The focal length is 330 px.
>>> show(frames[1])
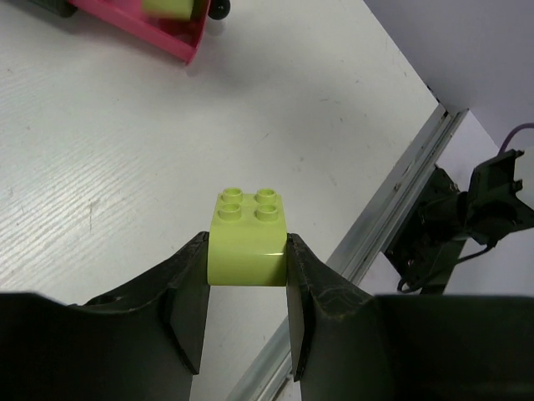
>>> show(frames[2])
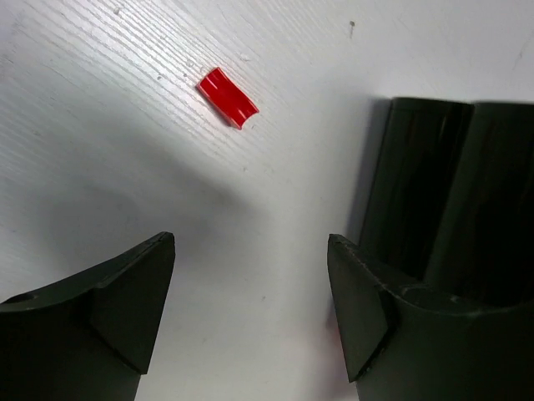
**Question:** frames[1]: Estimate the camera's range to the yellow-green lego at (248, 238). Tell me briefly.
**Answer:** It's about 133 millimeters away.

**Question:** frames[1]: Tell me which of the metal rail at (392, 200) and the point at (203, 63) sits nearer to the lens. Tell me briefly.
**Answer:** The point at (203, 63) is closer to the camera.

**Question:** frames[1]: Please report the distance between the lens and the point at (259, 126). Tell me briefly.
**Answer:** Depth: 388 millimeters.

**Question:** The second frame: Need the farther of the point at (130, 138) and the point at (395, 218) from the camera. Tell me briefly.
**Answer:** The point at (395, 218) is more distant.

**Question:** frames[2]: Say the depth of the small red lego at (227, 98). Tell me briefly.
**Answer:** Estimated at 189 millimeters.

